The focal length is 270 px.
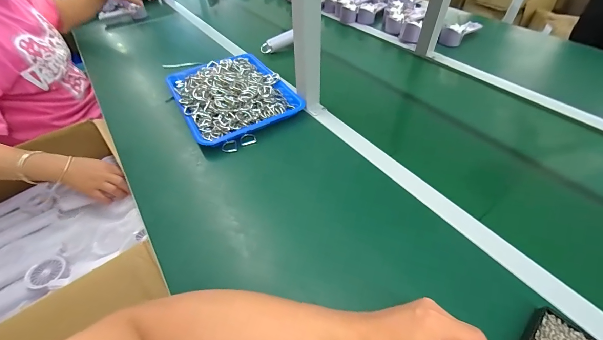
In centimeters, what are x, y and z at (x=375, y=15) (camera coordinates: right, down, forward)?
(27.3, -56.9, 99.5)

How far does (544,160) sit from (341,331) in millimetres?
1392

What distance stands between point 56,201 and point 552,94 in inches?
71.35

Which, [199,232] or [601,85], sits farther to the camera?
[601,85]

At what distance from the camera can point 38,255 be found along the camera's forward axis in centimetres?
55.6

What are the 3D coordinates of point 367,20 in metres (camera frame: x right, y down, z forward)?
(0.244, -0.552, 0.998)

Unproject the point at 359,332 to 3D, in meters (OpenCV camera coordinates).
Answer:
(0.059, 0.163, 0.272)

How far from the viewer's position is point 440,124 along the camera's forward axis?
2.341 feet

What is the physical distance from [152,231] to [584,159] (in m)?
1.444

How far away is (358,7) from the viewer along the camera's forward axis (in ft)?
3.216

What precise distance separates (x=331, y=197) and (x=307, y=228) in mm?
86

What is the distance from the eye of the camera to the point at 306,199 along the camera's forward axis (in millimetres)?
592

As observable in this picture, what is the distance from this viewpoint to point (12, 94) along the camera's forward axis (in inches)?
25.78

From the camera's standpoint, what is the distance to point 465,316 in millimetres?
405

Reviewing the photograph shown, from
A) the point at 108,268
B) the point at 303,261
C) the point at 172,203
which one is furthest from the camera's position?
the point at 303,261

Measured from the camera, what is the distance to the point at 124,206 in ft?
2.060

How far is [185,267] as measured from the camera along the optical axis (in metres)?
0.563

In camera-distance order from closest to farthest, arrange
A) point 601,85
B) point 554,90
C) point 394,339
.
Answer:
point 394,339, point 601,85, point 554,90

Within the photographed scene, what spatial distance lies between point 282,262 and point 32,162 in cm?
58.7

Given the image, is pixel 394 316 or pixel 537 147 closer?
pixel 394 316

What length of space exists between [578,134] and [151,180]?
1432 millimetres

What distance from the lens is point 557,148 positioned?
112.3cm

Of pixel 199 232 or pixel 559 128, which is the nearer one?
pixel 199 232
